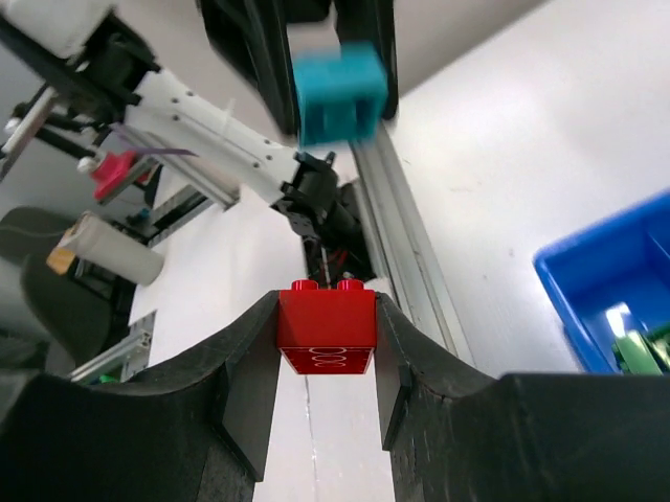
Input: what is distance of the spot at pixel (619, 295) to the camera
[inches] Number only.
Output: 14.8
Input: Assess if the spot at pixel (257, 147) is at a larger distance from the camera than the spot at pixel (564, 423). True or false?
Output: true
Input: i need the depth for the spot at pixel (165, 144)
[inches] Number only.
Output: 26.5
